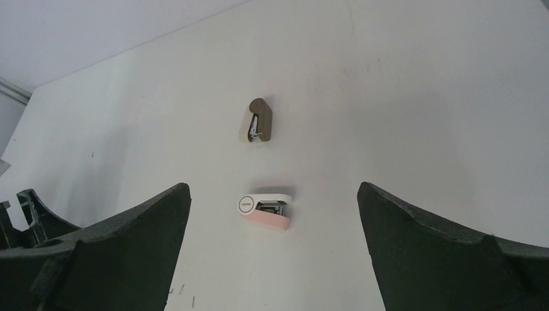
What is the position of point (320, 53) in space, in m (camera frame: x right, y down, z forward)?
(0.067, -0.161, 0.436)

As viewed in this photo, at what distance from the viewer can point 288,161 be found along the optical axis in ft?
1.229

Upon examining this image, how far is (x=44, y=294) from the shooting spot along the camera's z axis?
0.057 metres

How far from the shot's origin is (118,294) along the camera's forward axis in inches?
3.18

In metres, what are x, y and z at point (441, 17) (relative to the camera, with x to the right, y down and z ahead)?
(0.227, -0.190, 0.380)

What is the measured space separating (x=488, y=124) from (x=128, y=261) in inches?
14.00

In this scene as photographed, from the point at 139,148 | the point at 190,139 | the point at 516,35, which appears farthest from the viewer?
the point at 139,148

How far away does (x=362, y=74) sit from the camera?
389mm

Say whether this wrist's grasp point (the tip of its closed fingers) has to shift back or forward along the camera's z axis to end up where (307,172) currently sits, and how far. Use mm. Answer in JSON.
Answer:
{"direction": "forward", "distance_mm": 208}

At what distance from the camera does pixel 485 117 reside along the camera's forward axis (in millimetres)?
304

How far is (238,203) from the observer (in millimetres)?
376

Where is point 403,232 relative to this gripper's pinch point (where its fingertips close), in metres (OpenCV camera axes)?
(0.046, 0.010, -0.052)

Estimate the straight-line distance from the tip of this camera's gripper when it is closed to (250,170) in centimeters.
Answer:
24.5

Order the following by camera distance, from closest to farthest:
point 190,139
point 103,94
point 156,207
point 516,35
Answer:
point 156,207, point 516,35, point 190,139, point 103,94

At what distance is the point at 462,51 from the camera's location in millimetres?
347

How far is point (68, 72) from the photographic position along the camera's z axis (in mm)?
745

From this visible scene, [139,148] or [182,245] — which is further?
[139,148]

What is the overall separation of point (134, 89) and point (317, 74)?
0.405 metres

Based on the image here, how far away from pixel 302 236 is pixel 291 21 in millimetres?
374

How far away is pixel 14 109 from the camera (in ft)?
2.569

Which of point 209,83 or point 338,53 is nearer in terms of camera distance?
point 338,53

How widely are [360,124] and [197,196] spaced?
0.250m

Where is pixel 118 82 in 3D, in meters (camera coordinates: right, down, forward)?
(-0.363, -0.167, 0.631)

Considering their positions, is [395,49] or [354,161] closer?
[354,161]

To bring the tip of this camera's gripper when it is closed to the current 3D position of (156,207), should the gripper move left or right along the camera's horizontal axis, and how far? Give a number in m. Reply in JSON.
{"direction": "left", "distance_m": 0.044}

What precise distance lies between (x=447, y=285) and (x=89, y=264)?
9.2 centimetres

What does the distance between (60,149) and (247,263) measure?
534 mm
